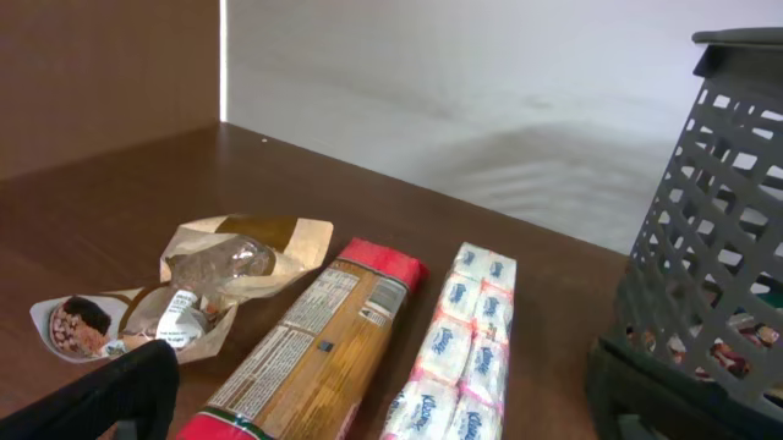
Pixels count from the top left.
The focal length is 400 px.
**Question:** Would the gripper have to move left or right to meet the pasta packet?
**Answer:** Hmm, left.

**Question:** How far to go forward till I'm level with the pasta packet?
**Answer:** Around 13.2 centimeters forward.

